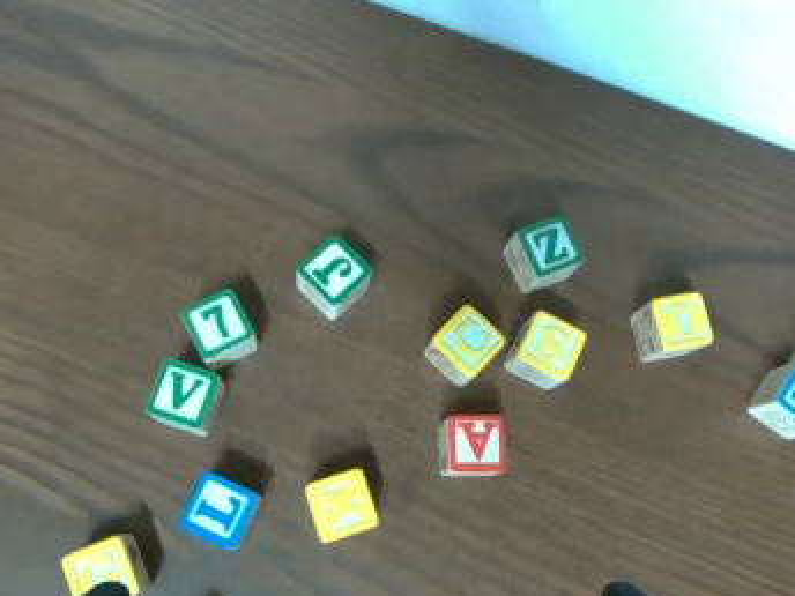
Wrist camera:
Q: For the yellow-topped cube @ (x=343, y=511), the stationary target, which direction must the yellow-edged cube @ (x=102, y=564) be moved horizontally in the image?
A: right
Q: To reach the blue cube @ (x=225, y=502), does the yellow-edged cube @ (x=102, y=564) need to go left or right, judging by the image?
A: right
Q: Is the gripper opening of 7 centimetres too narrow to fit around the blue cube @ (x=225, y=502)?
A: no
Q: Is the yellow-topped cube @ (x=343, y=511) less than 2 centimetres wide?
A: no
